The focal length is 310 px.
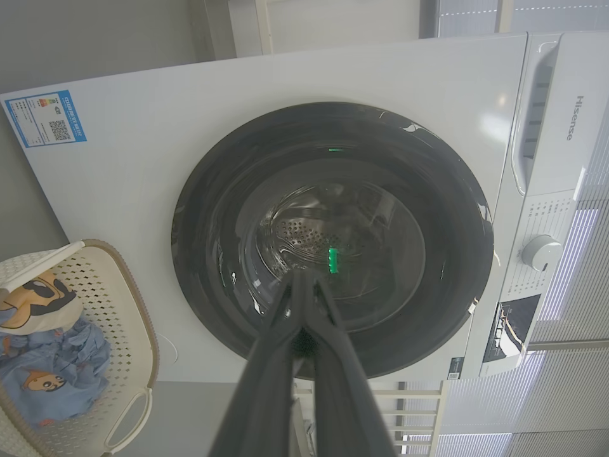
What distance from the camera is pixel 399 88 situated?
1.282ft

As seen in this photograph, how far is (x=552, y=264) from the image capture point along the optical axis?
1.538 feet

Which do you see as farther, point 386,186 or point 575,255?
point 575,255

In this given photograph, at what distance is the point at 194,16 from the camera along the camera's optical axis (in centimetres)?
112.6

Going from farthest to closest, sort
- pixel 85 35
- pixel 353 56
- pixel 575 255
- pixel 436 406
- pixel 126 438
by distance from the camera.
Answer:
pixel 436 406 > pixel 575 255 > pixel 85 35 > pixel 126 438 > pixel 353 56

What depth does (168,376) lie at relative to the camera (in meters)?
0.671

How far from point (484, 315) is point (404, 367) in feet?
0.616

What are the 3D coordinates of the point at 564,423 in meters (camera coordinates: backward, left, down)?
(-2.221, -2.024, 1.509)

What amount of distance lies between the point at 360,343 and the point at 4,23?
2.534 ft

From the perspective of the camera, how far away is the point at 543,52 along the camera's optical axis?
0.364 m

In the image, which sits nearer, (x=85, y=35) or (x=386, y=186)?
(x=386, y=186)

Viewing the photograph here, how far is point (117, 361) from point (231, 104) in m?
0.490

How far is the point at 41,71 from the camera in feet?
1.740

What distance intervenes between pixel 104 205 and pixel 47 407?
0.287m

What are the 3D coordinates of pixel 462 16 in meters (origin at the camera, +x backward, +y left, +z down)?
(-1.179, -0.599, -0.805)

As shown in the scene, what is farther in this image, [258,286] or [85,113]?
[258,286]

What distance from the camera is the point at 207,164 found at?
1.387 feet

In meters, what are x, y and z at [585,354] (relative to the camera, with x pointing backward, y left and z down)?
(-1.910, -1.847, 0.826)

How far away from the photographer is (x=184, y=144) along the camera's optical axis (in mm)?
441

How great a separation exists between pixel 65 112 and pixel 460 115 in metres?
0.531

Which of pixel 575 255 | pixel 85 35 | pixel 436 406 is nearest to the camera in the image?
pixel 85 35

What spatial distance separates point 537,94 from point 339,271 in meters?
0.385

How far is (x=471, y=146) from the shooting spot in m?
0.415
